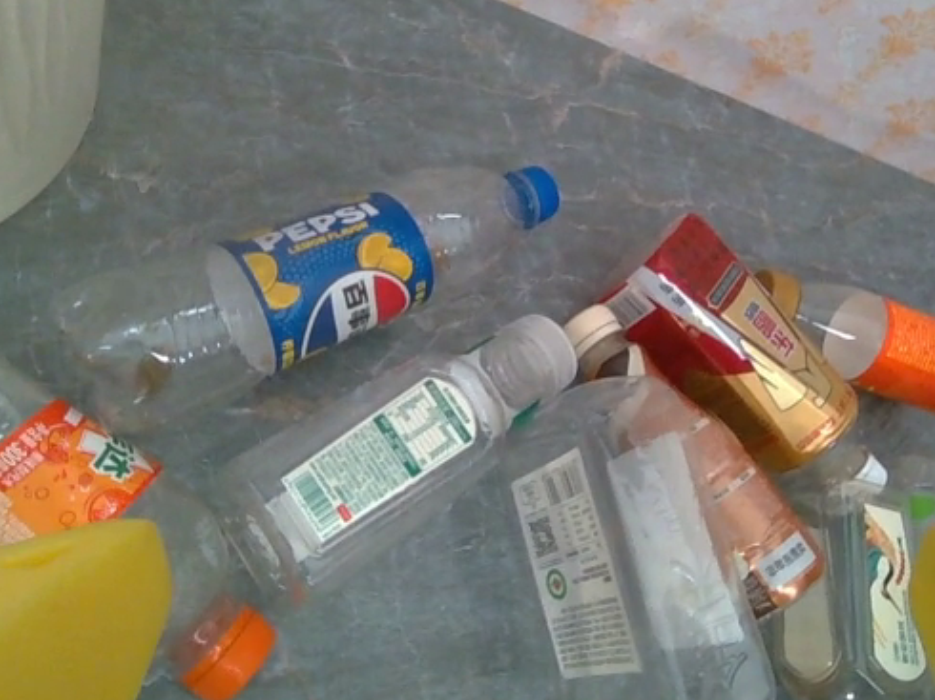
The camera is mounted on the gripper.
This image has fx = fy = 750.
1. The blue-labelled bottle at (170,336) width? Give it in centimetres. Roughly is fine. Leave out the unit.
5
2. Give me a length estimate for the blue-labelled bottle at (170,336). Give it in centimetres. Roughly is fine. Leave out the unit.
23
